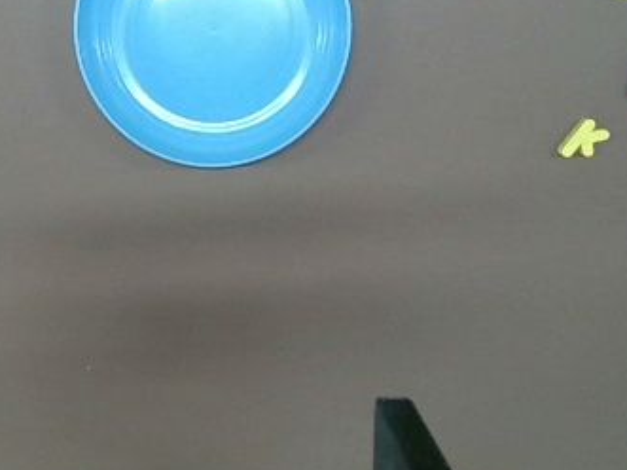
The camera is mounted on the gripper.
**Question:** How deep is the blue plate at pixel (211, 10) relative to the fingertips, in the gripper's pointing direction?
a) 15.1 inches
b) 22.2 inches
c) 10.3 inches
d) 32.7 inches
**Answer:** a

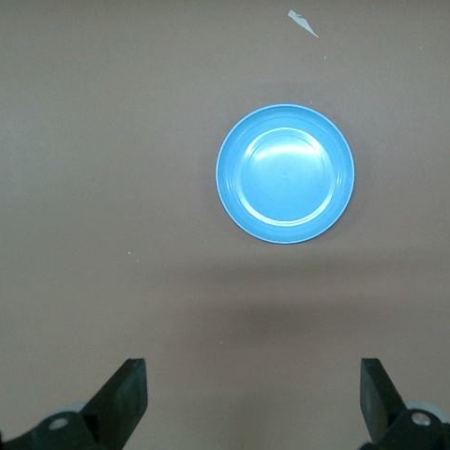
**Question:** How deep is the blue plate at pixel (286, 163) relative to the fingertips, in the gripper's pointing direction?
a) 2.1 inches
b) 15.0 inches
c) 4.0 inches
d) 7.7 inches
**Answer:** b

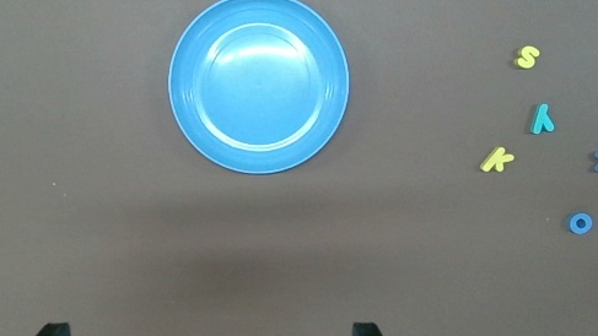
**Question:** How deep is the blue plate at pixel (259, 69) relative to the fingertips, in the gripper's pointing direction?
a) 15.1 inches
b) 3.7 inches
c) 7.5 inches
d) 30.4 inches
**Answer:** a

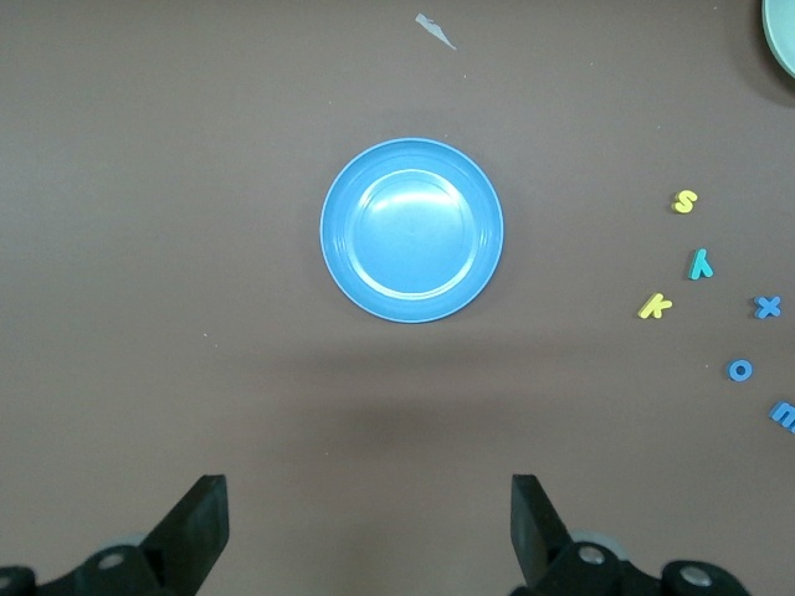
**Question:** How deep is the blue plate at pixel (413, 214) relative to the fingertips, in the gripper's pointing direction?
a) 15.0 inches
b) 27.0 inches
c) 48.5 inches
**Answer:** a

